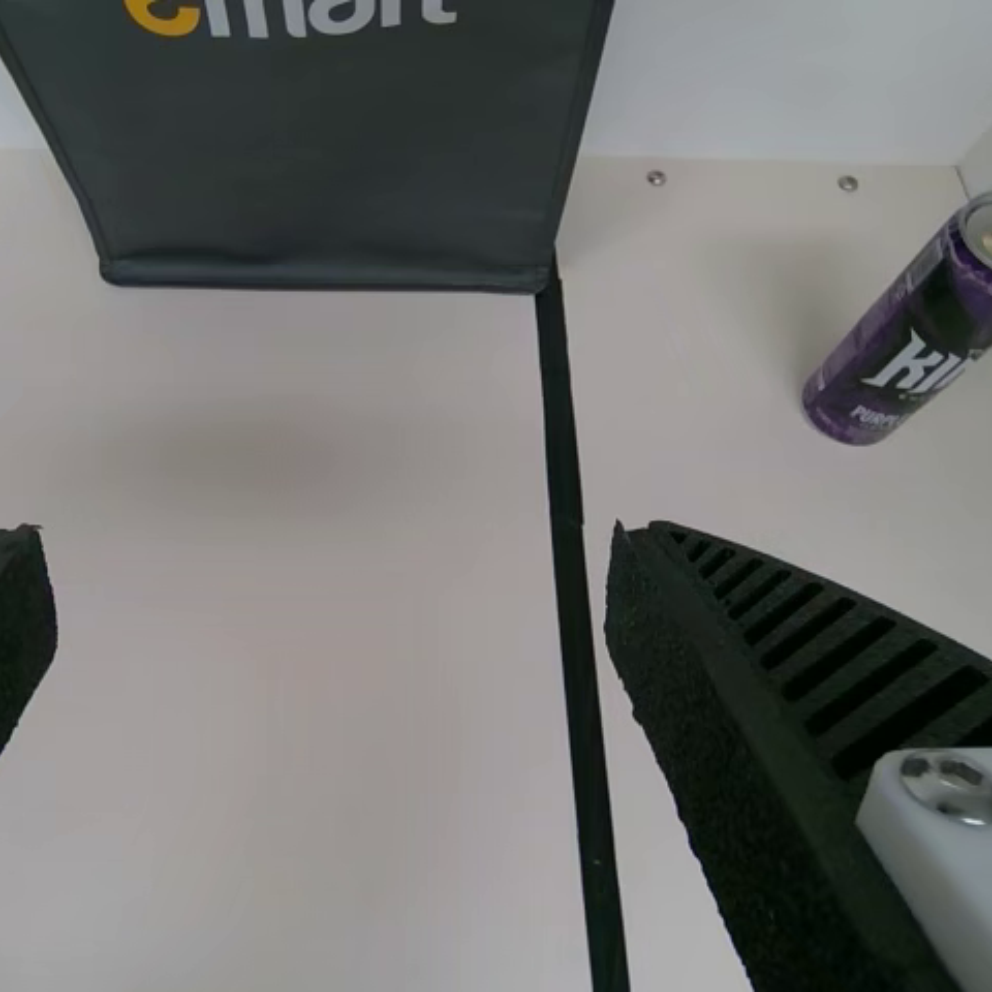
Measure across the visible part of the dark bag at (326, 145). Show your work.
Physical size ≈ 28.7 cm
Endpoints: (52, 145), (577, 145)
Size in pixels = 577 - 52 = 525 px
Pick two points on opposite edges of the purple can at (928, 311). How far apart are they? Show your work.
Physical size ≈ 5.3 cm
Endpoints: (900, 278), (970, 360)
Size in pixels = √((970 - 900)² + (360 - 278)²) = 108 px
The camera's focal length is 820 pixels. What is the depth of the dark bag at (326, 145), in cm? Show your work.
Distance from the camera = focal length · physical size / size in pixels = 820 · 28.7 / 525 = 44.8 cm
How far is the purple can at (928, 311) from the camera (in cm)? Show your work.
Distance from the camera = focal length · physical size / size in pixels = 820 · 5.3 / 108 = 40.2 cm
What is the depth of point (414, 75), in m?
0.396
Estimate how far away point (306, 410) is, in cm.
49.8
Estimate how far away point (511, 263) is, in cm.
52.6
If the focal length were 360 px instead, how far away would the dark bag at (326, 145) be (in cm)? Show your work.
Distance from the camera = focal length · physical size / size in pixels = 360 · 28.7 / 525 = 19.7 cm
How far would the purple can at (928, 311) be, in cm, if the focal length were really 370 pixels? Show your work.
Distance from the camera = focal length · physical size / size in pixels = 370 · 5.3 / 108 = 18.2 cm
